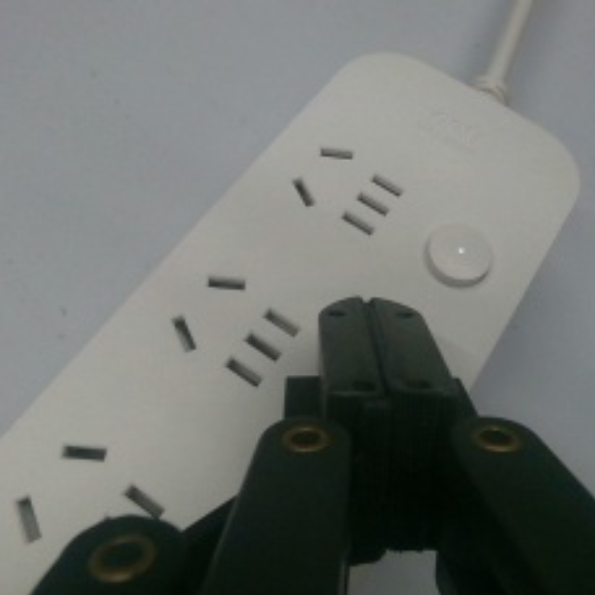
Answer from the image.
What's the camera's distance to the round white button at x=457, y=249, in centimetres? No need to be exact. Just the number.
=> 12
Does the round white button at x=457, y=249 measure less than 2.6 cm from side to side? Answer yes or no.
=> yes
